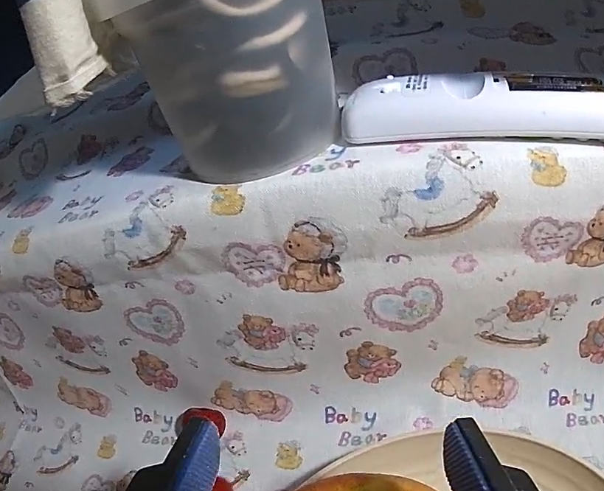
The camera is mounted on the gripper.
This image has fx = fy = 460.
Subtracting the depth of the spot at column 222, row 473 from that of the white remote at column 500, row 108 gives -7.1 cm.
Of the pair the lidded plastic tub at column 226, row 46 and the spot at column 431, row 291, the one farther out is the spot at column 431, row 291.
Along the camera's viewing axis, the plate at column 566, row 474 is 16.5 cm out.
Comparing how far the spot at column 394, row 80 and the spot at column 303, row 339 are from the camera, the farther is the spot at column 303, row 339.
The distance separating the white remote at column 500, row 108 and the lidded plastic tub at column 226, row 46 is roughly 10.8 cm.
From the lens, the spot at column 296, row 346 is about 22.8 cm away.
